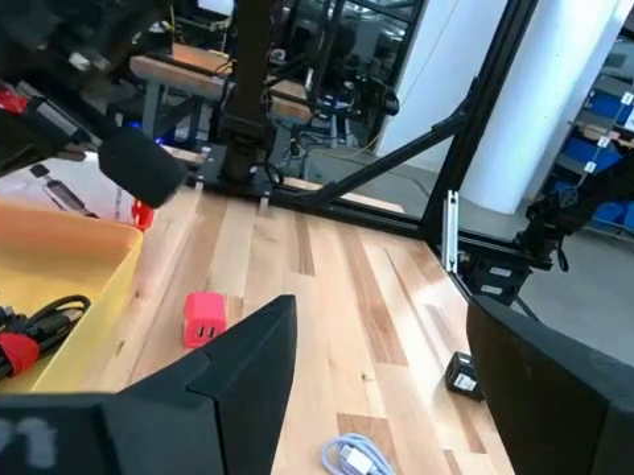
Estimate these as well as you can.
Query: Would the pink charger survive a crop that discards the left half of the image?
Result: No.
Query: If you had to point to where the pink charger is, would you point right or left of centre?
Result: Left.
